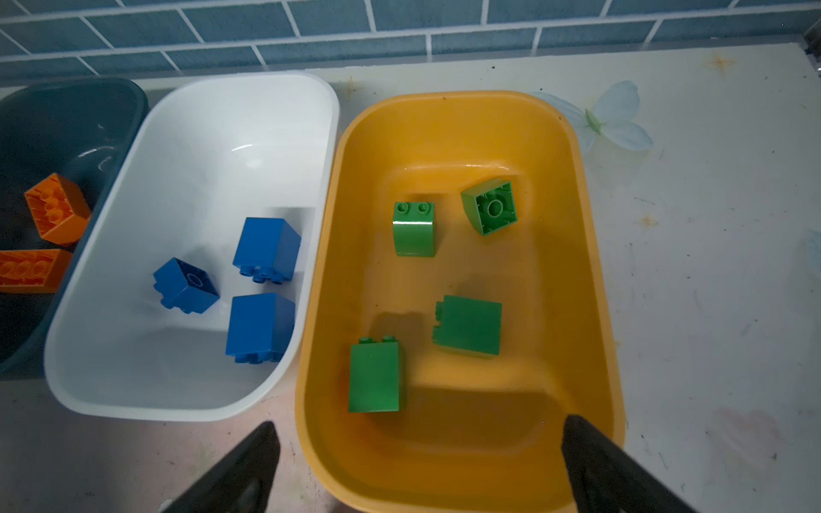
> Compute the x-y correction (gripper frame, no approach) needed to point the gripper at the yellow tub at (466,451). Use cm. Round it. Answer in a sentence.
To line the gripper up with the yellow tub at (466,451) in its own frame, it should move 3 centimeters to the right and 10 centimeters down.
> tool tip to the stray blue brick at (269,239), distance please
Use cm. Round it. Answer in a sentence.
From the end effector fingertips to the stray blue brick at (269,239) it is 19 centimeters.
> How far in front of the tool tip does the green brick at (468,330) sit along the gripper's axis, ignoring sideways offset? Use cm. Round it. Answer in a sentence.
Projected onto the approach axis, the distance from the fingertips to the green brick at (468,330) comes to 9 centimeters.
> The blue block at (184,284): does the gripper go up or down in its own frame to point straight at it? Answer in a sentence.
In the tool frame, pointing straight at the blue block at (184,284) requires the gripper to move down.
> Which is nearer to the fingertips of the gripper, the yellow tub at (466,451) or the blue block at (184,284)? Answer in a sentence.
Comparing the yellow tub at (466,451) with the blue block at (184,284), the fingertips are nearer to the yellow tub.
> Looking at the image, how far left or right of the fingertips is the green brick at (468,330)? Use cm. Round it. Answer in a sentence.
To line the gripper up with the green brick at (468,330), it needs to move 4 centimeters to the right.
